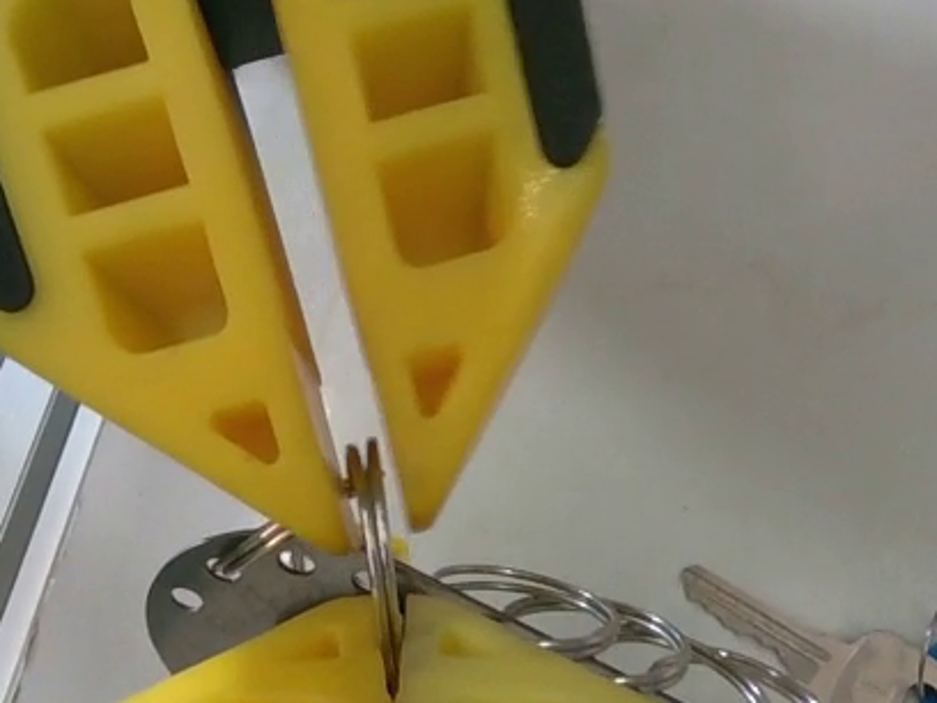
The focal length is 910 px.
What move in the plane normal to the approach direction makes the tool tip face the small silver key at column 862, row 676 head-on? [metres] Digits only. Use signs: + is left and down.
-0.091, 0.067
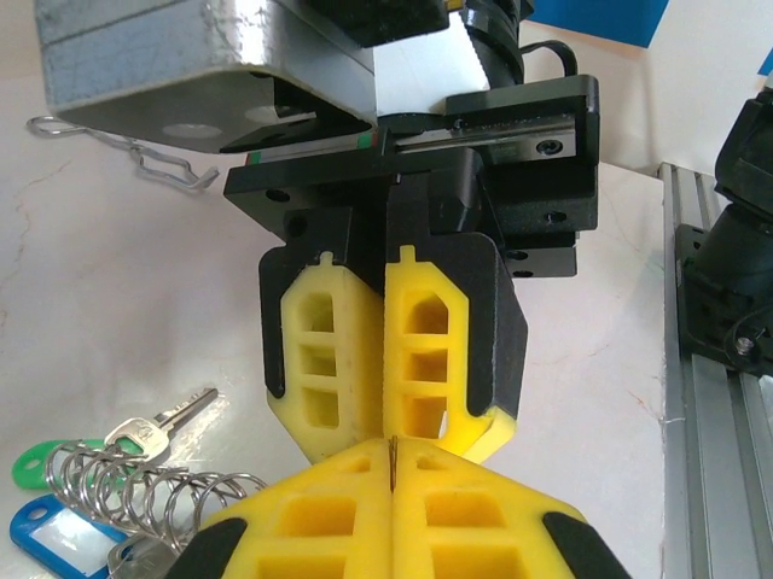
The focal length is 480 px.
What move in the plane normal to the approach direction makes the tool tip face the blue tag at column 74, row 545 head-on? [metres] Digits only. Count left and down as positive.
0.118, 0.090
